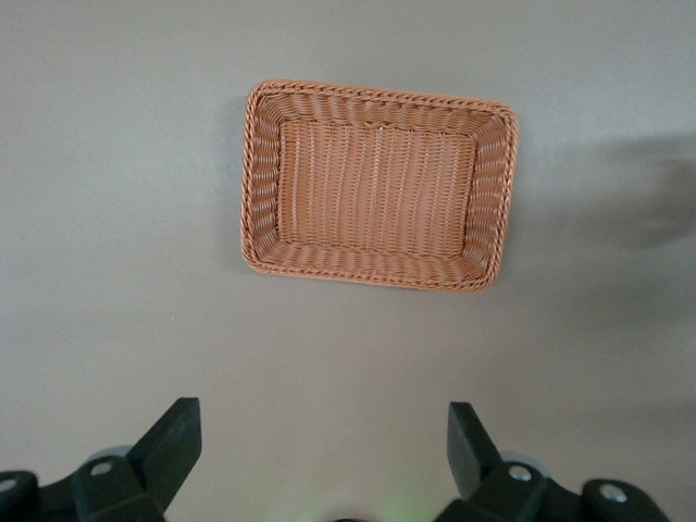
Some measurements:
<question>the camera and pixel 291,442 less than 1 m apart?</question>
<answer>Yes</answer>
<question>the camera and pixel 79,151 less than 1 m apart?</question>
<answer>Yes</answer>
<question>the camera and pixel 90,278 less than 0.3 m apart?</question>
<answer>No</answer>
<question>the camera and pixel 584,348 less than 1.5 m apart?</question>
<answer>Yes</answer>
<question>the camera and pixel 445,265 less than 0.5 m apart?</question>
<answer>No</answer>
